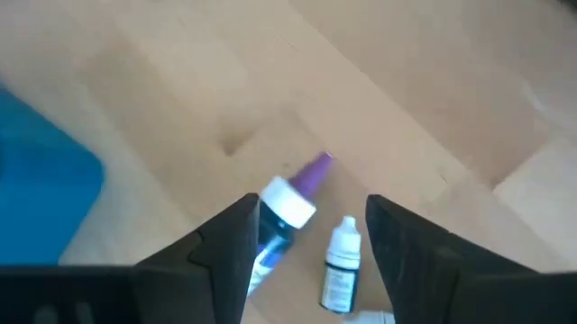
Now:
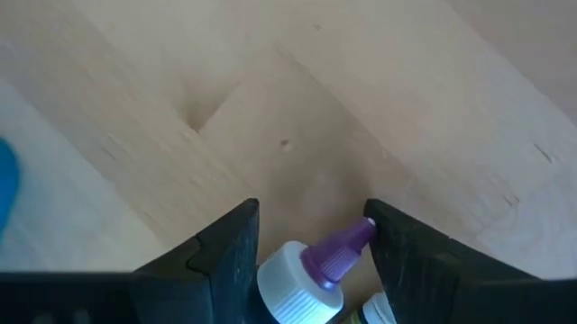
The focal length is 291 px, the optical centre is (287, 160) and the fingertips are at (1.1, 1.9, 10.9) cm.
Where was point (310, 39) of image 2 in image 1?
[305, 104]
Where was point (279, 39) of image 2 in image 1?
[287, 103]
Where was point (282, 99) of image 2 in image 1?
[286, 138]
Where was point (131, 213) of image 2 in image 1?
[179, 213]
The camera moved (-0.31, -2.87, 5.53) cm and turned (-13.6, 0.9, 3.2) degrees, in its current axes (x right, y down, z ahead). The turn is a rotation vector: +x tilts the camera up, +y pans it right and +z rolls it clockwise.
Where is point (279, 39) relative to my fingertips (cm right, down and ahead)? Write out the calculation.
In image 1: (287, 103)
Lens distortion: small
Without the rotation = (287, 103) rotated by (13.6, -0.9, -3.2) degrees = (277, 27)
Parallax in y = 27 − 39 = -12 px
Pixels from centre = 27 − 160 = -133 px
Depth = (focal length × move down − pixels from centre × move ahead) / parallax = (291 × (-2.87) − (-133) × 5.53) / (-12) = (-835.17 − (-735.49)) / (-12) = -99.68 / (-12) = 8.3 cm
Right of the camera = (x − centre x) × depth / focal length = (279 − 287) × 8.3 / 291 = -0.2 cm
Down from the camera = (y − centre y) × depth / focal length = (39 − 160) × 8.3 / 291 = -3.5 cm
From the fingertips = (right, down, depth) − fingertips = (-0.2, -3.5, 8.3) − (1.1, 1.9, 10.9) = (-1.3, -5.4, -2.6) cm
Between the fingers? no
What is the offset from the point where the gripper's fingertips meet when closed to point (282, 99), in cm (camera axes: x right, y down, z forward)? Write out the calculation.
In image 1: (286, 138)
Lens distortion: small
Without the rotation = (286, 138) rotated by (13.6, -0.9, -3.2) degrees = (278, 66)
Parallax in y = 66 − 99 = -33 px
Pixels from centre = 66 − 160 = -94 px
Depth = (focal length × move down − pixels from centre × move ahead) / parallax = (291 × (-2.87) − (-94) × 5.53) / (-33) = (-835.17 − (-519.82)) / (-33) = -315.35 / (-33) = 9.6 cm
Right of the camera = (x − centre x) × depth / focal length = (282 − 287) × 9.6 / 291 = -0.2 cm
Down from the camera = (y − centre y) × depth / focal length = (99 − 160) × 9.6 / 291 = -2.0 cm
From the fingertips = (right, down, depth) − fingertips = (-0.2, -2.0, 9.6) − (1.1, 1.9, 10.9) = (-1.3, -3.9, -1.3) cm
Between the fingers? no
